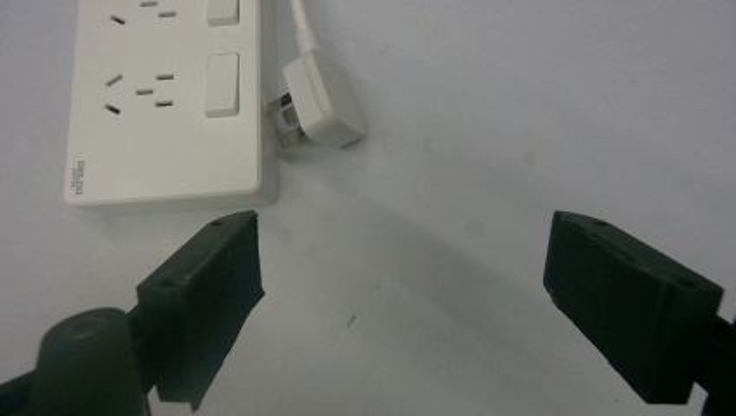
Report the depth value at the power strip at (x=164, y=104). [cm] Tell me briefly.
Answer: The z-distance from the camera to the power strip at (x=164, y=104) is 16.5 cm.
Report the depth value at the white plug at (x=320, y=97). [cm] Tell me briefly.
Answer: The z-distance from the camera to the white plug at (x=320, y=97) is 15.0 cm.
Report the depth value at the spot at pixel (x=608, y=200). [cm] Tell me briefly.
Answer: The z-distance from the camera to the spot at pixel (x=608, y=200) is 17.2 cm.
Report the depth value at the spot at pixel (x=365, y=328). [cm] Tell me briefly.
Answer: The z-distance from the camera to the spot at pixel (x=365, y=328) is 16.8 cm.
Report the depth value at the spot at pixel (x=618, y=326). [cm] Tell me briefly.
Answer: The z-distance from the camera to the spot at pixel (x=618, y=326) is 7.4 cm.
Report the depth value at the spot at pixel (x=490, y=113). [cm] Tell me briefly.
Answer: The z-distance from the camera to the spot at pixel (x=490, y=113) is 18.2 cm.
